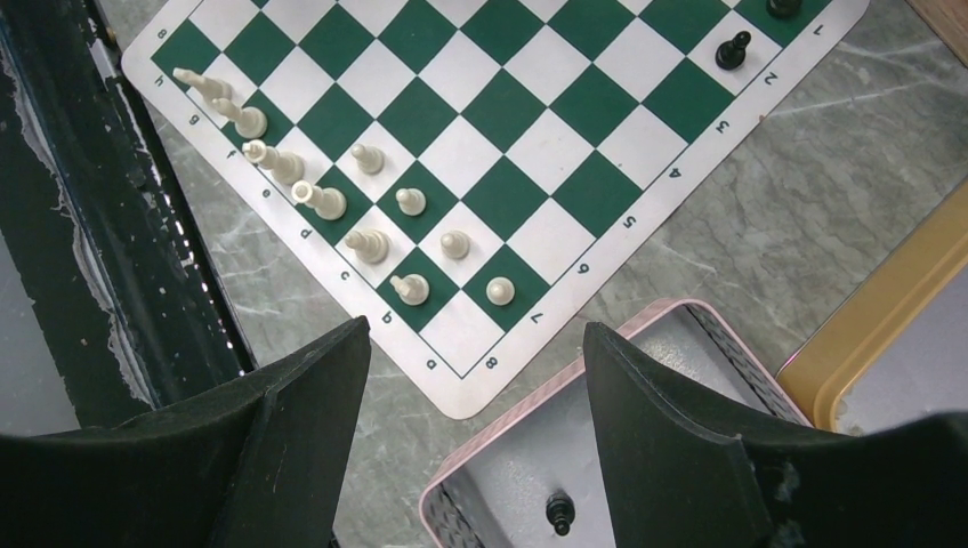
1. Suppose the picture were reflected as in a mirror. Where would the gripper sit relative to the black pawn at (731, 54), left or right?
right
2. Would a rightward sideways sweep of the gripper, in the camera's view, be the direction that could clip the black pawn?
yes
